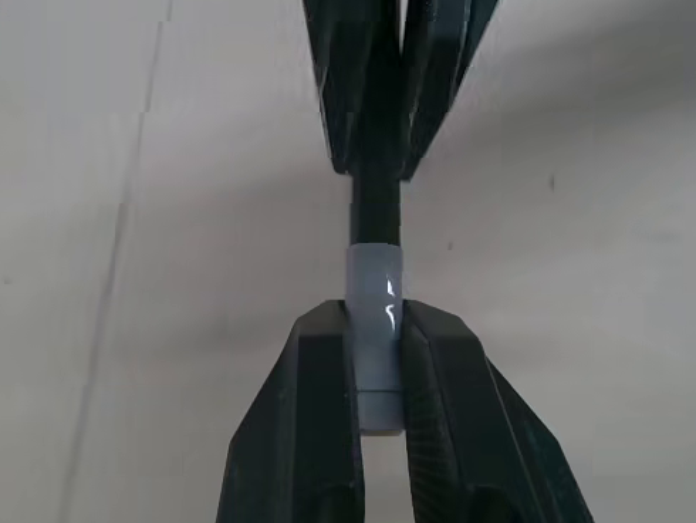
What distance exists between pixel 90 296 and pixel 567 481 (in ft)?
0.73

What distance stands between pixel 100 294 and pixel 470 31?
0.20 m

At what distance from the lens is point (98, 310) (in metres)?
0.23

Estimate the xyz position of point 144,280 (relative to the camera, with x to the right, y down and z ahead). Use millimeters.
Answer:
(-87, 8, 234)

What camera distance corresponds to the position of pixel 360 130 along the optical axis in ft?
0.32

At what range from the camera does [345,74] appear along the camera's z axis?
0.296 feet

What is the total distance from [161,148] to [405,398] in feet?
0.76

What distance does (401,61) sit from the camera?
9.6 cm

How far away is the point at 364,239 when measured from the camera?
98mm

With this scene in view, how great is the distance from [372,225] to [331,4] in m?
0.04

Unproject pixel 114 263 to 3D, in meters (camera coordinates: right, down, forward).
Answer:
(-0.104, 0.001, 0.244)

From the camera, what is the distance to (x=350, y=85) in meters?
0.09

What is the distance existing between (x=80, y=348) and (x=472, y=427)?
203 mm

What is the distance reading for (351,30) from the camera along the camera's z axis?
8.6 centimetres

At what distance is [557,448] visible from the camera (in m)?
0.07

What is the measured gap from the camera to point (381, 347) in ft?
0.30

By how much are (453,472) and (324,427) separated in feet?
0.05

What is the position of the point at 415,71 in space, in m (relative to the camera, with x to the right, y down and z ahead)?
(0.011, -0.030, 0.091)
